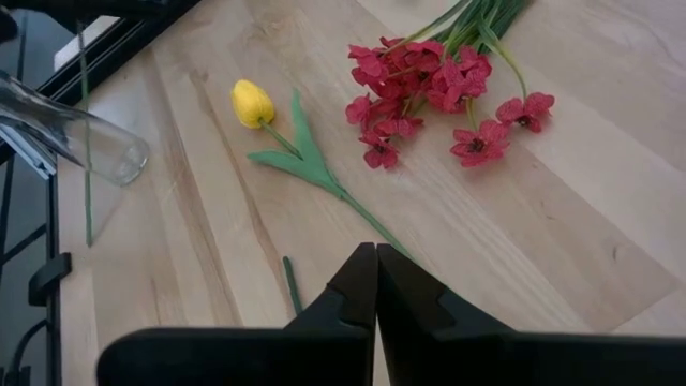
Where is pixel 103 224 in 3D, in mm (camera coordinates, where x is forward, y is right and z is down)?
(367, -258, 31)

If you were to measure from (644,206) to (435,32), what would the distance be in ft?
0.62

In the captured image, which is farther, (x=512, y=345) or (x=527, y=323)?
(x=527, y=323)

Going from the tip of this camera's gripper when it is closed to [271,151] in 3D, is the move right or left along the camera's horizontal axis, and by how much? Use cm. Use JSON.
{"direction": "left", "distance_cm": 7.4}

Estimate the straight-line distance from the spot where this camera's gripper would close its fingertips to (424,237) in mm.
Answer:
130

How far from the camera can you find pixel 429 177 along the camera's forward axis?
24.6 centimetres

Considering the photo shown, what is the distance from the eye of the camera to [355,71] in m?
0.24

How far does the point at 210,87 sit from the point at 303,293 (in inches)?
10.57

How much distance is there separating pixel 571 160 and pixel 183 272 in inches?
12.03

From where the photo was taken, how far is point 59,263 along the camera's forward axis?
358 mm

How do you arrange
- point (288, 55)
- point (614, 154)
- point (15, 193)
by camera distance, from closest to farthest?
point (614, 154)
point (288, 55)
point (15, 193)

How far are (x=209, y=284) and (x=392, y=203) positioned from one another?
163 mm

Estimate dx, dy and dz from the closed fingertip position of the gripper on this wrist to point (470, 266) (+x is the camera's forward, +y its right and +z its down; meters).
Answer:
(0.104, 0.067, 0.025)

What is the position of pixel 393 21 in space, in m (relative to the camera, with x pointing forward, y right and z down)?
(0.321, 0.046, -0.161)

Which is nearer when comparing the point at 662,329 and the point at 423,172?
the point at 662,329

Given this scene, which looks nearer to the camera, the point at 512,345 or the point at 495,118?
the point at 512,345

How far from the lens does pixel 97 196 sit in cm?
39.2

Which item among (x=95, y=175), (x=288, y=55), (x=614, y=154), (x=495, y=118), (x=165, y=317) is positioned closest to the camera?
(x=614, y=154)

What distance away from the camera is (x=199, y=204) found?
323mm

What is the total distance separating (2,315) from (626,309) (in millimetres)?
550

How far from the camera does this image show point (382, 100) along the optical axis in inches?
10.86

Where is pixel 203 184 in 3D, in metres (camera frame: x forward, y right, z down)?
(0.331, -0.135, -0.010)

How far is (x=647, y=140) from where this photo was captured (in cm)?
20.3

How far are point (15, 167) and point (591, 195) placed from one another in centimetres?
68.1

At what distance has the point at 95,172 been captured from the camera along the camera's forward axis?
0.38 m

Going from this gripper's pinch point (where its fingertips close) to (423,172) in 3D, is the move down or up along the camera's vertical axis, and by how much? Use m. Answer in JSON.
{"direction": "up", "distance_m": 0.035}

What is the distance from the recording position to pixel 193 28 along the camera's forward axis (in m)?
0.46
